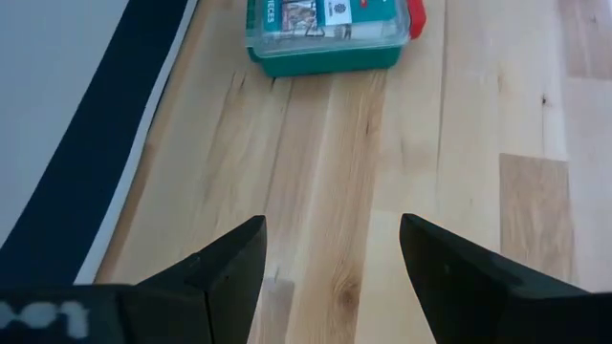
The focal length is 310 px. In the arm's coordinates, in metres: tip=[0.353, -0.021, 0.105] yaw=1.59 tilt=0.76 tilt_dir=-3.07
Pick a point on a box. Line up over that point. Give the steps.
Box: pixel (330, 33)
Spot straight below the gripper: (333, 268)
Offset right in the image ~ 0.003 m
Offset up in the image ~ 0.160 m
Image right, in the arm's axes = (cos(yaw), sin(yaw)) = (cos(1.59), sin(1.59)) = (-0.019, 1.000)
Image up, in the arm's axes = (-sin(yaw), cos(yaw)) = (-1.000, -0.019)
Move = offset right * image right + offset up * image up = 0.003 * (-0.019, 1.000) + 0.160 * (-1.000, -0.019) = (-0.160, 0.000) m
New position = tip + move = (0.353, -0.021) + (-0.160, 0.000) = (0.193, -0.021) m
Distance to move = sqrt((-0.160)**2 + 0.000**2) = 0.160 m
Lined up already (within 0.02 m)? 0.160 >= 0.02, so no
